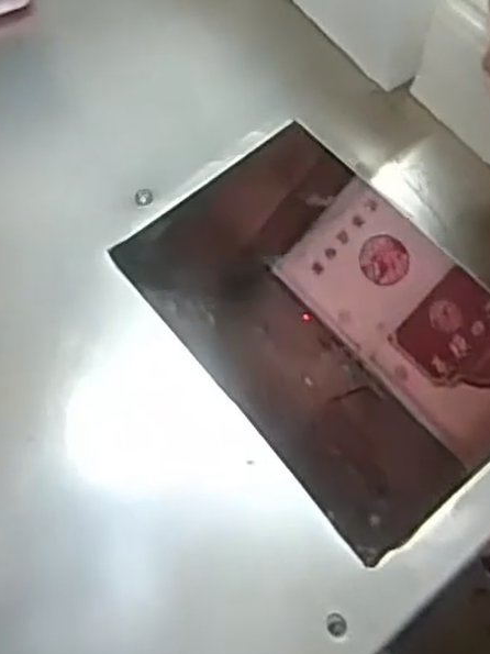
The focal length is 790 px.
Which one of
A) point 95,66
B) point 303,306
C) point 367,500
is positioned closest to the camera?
point 367,500

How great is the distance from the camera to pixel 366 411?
1.603ft

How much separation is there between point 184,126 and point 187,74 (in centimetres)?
3.5

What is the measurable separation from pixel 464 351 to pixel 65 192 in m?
0.27

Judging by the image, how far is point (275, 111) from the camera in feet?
1.64

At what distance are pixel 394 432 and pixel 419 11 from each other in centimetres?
24.1

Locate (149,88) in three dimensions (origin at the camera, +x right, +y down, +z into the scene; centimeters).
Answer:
(-6.2, -15.6, 49.4)

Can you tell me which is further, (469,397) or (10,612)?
(10,612)

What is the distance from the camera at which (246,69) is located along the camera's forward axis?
1.617ft

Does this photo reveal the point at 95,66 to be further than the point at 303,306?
No

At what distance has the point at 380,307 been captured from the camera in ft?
1.71

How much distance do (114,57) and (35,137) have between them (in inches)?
2.98

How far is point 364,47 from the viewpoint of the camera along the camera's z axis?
0.41 meters

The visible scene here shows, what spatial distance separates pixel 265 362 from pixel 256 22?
0.21 m

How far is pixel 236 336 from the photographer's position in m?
0.45

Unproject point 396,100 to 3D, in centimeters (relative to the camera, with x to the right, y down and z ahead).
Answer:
(8.2, -12.4, 42.5)

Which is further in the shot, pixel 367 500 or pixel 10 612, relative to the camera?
pixel 10 612

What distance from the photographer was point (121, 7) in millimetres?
478

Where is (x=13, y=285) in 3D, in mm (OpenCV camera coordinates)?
(-166, -30, 557)

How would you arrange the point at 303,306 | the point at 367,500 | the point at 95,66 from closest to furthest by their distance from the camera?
the point at 367,500 → the point at 95,66 → the point at 303,306

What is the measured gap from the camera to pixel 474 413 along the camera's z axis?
1.646ft

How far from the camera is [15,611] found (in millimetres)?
568

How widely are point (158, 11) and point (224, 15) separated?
0.04 m
